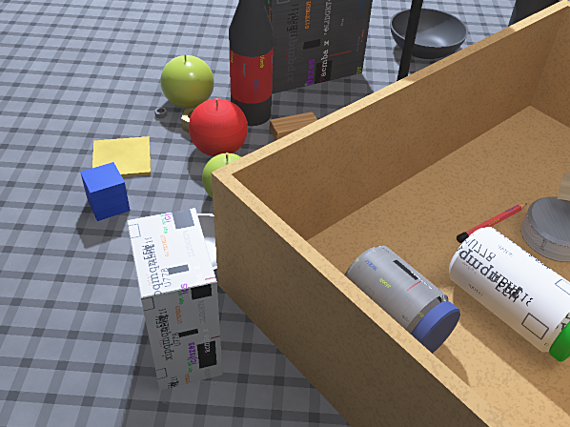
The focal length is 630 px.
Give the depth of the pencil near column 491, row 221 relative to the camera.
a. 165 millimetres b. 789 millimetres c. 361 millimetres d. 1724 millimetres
b
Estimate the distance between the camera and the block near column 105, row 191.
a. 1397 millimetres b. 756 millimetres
b
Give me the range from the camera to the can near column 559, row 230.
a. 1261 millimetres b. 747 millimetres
b
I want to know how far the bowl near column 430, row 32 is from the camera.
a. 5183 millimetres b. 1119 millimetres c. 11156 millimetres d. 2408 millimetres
b
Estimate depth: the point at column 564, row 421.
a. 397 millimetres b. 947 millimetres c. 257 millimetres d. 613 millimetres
d
